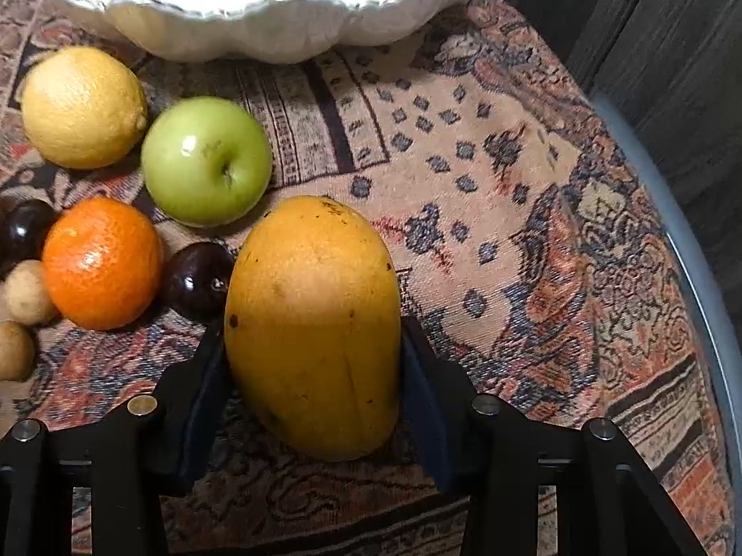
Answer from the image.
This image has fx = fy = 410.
The physical width of the green apple comes out to 4.7 cm.
